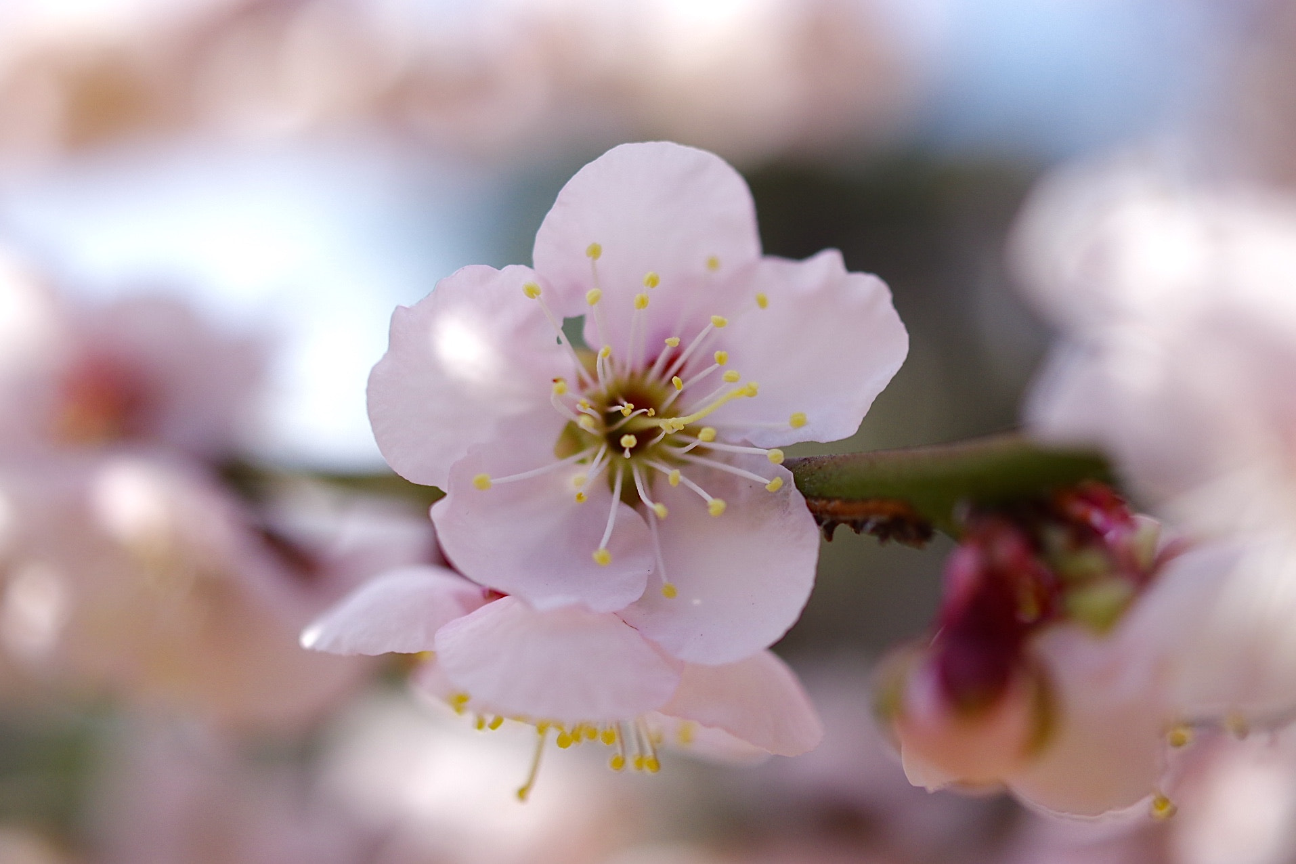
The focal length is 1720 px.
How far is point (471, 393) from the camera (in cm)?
8.7
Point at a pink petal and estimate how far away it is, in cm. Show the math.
Position in the image: (554, 662)
Endpoints: (437, 644), (678, 683)
Size in pixels = sqrt((678 - 437)**2 + (683 - 644)**2) = 244 px
Real size ~ 1.1 cm
Depth = focal length * real size / size in pixels = 1720 * 1.1 / 244 = 7.8 cm
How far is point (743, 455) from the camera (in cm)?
8.9
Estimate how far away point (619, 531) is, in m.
0.09
